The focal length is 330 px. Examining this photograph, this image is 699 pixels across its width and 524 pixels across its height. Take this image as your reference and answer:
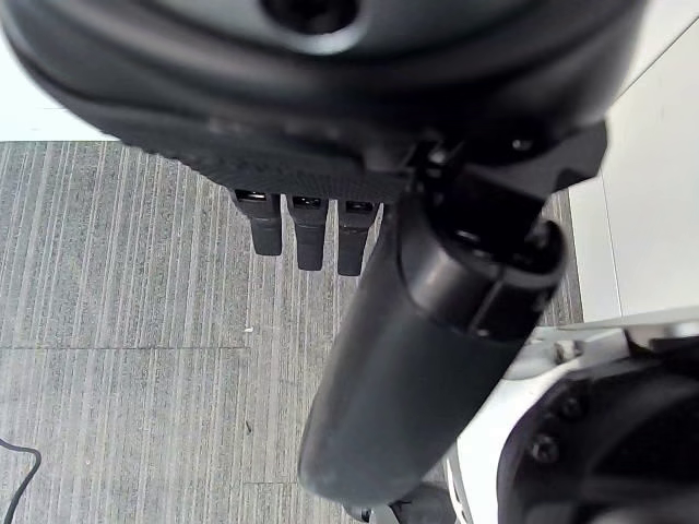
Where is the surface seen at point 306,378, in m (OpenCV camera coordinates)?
(-0.101, 0.182, 0.583)

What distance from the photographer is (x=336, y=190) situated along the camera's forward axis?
0.232 ft

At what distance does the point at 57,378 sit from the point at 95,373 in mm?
68

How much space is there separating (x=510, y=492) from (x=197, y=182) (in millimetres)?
681

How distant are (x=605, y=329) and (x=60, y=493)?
82.9 centimetres

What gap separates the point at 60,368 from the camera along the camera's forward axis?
57.4 centimetres

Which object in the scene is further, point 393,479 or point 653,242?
point 653,242

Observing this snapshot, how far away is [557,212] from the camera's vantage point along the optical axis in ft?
2.21

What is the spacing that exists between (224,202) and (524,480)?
64.0 cm

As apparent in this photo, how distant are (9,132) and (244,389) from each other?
2.188ft

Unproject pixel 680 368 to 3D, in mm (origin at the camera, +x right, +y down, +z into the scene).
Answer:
(94, 28, 97)

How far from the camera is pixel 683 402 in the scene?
8.9 cm

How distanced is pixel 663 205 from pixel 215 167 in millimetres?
622

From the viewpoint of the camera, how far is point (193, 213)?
620mm

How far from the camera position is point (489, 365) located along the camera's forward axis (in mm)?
58

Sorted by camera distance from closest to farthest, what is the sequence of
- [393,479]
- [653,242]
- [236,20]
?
1. [236,20]
2. [393,479]
3. [653,242]

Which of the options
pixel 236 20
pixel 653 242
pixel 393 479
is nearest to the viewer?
pixel 236 20

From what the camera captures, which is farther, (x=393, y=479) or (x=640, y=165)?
(x=640, y=165)

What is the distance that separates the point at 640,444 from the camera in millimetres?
89

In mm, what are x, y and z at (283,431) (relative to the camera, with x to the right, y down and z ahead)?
(-138, 271, 572)

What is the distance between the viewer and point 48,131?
623mm

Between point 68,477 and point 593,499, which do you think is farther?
point 68,477

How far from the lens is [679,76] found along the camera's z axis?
1.426ft
